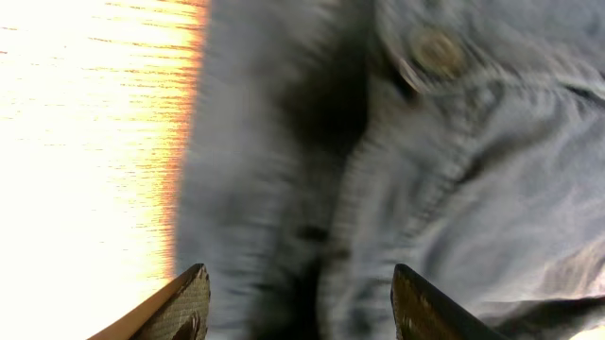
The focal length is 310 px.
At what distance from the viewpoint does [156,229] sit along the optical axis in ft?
0.365

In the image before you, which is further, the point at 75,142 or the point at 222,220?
the point at 222,220

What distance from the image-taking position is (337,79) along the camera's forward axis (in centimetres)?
10.9

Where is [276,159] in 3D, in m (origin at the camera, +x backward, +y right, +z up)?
(-0.115, -0.010, 0.004)

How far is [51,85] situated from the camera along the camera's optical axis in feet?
0.269

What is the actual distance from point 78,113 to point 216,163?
0.139 ft

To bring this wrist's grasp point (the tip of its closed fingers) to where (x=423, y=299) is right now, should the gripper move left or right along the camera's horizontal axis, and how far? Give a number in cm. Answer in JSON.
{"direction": "right", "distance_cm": 2.9}

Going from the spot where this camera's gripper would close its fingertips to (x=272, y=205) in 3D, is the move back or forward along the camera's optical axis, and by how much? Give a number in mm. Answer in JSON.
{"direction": "forward", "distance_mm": 26}

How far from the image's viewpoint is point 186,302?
7.7 cm

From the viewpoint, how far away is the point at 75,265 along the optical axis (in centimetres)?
10.6

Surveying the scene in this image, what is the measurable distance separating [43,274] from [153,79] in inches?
3.06

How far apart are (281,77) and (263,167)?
0.033m

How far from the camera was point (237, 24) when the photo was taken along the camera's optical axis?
0.092 m

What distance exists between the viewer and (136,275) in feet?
0.382

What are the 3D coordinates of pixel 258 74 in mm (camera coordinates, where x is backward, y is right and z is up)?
(-101, -15, 32)

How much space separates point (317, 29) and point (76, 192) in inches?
3.66

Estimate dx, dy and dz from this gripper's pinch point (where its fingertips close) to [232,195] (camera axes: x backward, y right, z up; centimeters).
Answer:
(-1.9, -2.6, 2.5)

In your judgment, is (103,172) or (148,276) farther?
(148,276)

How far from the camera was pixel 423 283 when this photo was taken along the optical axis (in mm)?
78

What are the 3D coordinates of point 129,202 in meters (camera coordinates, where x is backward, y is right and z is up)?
(-0.103, -0.059, -0.011)

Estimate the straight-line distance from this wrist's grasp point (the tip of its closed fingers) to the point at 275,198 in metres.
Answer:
0.036

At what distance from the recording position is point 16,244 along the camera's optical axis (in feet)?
0.316

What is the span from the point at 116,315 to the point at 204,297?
0.189 feet

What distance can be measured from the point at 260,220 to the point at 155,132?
5.1cm
